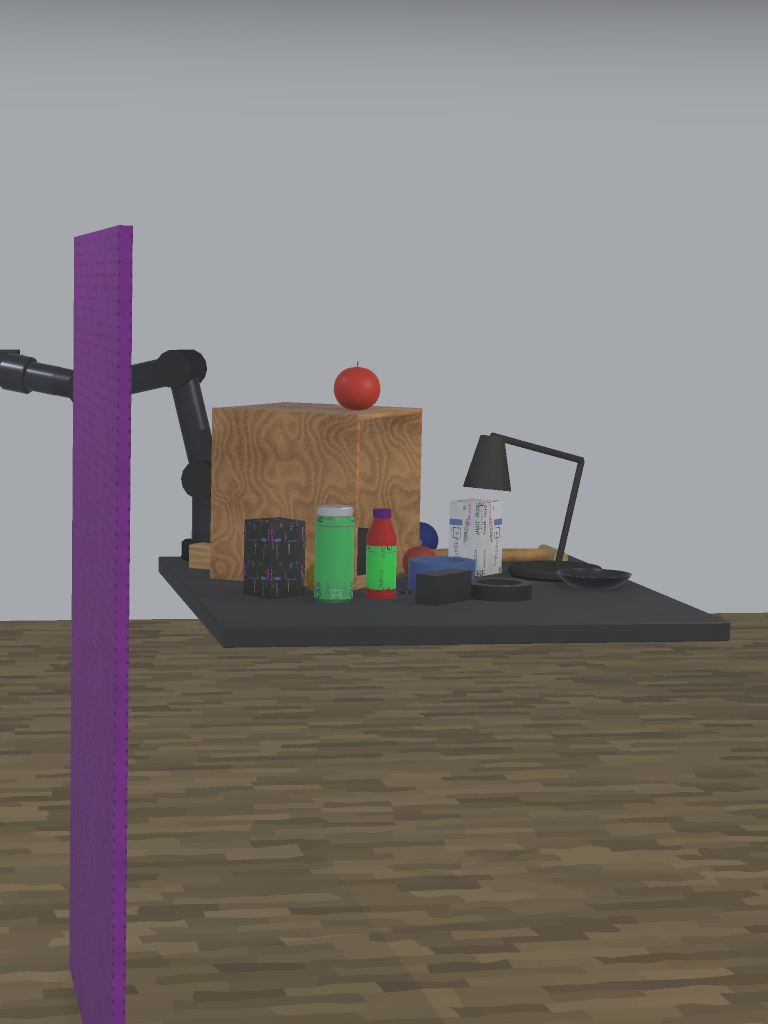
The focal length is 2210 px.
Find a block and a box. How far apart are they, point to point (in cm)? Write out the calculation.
Block: pixel (443, 587), depth ≈ 348.9 cm
Box: pixel (274, 557), depth ≈ 351.6 cm
Difference across the image ≈ 27.2 cm
Depth difference = 351.6 - 348.9 = 2.7 cm
Straight-line distance = √(difference across the image² + depth difference²) = √(27.2² + 2.7²) = 27.3 cm
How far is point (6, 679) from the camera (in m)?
7.03
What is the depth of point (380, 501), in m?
3.89
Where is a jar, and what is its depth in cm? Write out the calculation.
Position in the image: (334, 553)
Edge pixels: (333, 602), (335, 505)
Size in the image = √((335 - 333)² + (602 - 505)²) = 97 px
True size ≈ 15.3 cm
Depth = focal length × true size / size in the image = 2210 × 15.3 / 97 = 348.6 cm
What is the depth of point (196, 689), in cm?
692.9
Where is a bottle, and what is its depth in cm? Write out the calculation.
Position in the image: (381, 556)
Edge pixels: (380, 598), (382, 508)
Size in the image = √((382 - 380)² + (598 - 508)²) = 90 px
True size ≈ 14.4 cm
Depth = focal length × true size / size in the image = 2210 × 14.4 / 90 = 353.6 cm
